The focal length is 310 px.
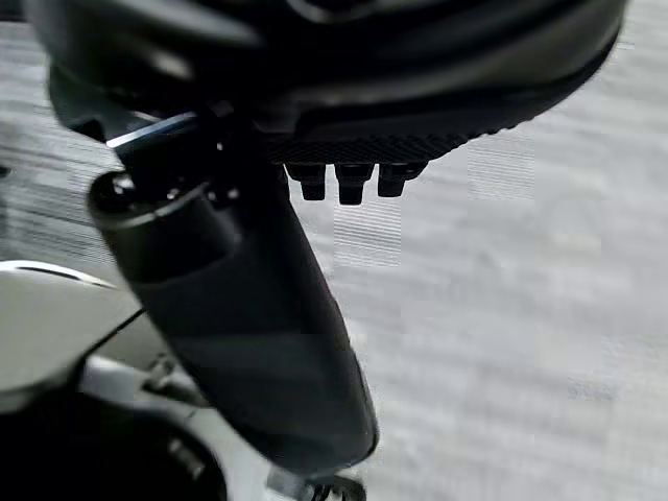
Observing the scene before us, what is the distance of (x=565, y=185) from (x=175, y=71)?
74.3 cm

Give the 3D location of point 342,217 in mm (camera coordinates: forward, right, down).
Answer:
(657, 21, -91)

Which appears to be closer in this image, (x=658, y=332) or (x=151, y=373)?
(x=151, y=373)

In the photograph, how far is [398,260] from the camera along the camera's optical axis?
0.630m

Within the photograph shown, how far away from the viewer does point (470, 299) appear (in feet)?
1.979

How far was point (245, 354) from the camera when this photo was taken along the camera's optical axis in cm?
6.7

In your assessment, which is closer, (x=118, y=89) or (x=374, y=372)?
(x=118, y=89)

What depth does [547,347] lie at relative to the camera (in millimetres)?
570

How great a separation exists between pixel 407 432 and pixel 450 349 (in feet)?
0.574

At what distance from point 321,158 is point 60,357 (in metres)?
0.193

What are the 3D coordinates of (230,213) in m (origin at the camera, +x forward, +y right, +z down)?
(0.052, -0.017, -0.008)

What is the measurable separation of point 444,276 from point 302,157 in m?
0.591

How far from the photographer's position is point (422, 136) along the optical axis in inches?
2.48

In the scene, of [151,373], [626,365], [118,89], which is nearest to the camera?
[118,89]

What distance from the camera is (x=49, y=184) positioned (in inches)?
29.40

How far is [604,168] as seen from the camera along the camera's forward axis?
23.66 inches

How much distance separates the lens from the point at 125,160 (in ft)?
0.165

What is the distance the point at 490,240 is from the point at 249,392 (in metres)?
0.634

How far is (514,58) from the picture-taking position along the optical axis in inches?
1.81

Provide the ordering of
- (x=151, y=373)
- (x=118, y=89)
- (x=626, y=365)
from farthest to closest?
1. (x=626, y=365)
2. (x=151, y=373)
3. (x=118, y=89)

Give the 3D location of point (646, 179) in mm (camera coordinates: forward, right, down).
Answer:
(588, 594, -156)

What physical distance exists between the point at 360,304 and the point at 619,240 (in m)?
0.493

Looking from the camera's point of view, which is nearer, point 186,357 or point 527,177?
point 186,357
